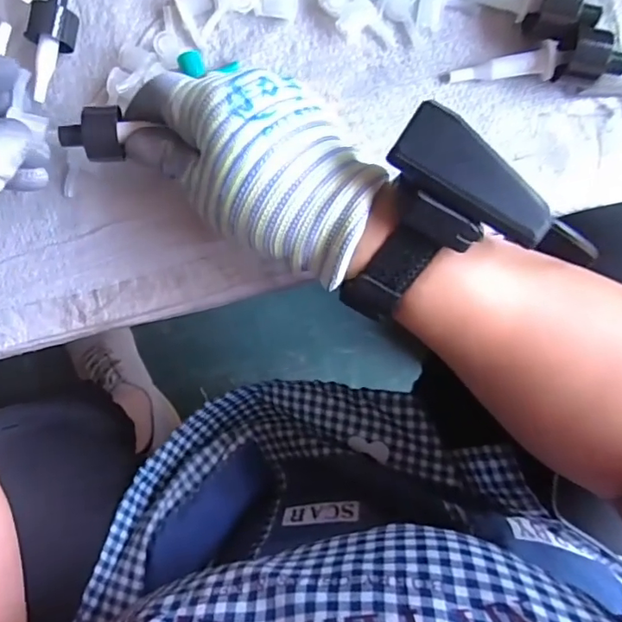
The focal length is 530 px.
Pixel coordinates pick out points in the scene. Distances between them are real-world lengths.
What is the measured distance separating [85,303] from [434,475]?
271 millimetres

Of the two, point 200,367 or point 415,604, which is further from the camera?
point 200,367

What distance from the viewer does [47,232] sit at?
13.37 inches

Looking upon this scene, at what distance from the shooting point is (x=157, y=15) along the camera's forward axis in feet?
1.06

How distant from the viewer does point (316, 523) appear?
0.39 meters

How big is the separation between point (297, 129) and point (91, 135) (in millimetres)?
115

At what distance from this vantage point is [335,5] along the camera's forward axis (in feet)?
1.04

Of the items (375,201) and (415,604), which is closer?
(415,604)

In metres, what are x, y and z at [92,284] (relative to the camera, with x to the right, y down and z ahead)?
(-0.148, -0.018, 0.342)

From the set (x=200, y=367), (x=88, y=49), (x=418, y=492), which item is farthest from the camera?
(x=200, y=367)

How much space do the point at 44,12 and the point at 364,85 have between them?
0.20 metres

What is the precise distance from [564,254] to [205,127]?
0.18 metres

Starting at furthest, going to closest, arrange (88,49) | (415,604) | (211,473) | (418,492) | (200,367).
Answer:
(200,367), (211,473), (418,492), (88,49), (415,604)

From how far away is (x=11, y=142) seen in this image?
0.25m

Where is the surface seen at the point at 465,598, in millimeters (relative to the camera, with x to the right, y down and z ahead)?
(60, 114, 225)

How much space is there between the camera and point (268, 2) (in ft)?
1.05

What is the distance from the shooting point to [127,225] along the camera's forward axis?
0.34 metres

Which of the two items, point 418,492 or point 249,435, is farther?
point 249,435

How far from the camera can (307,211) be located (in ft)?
0.79

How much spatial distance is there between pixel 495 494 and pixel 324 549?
0.15 meters

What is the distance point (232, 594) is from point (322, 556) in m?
0.05

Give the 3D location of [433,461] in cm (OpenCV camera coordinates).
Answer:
(8.4, 10.6, 39.2)

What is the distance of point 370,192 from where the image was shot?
0.797 ft
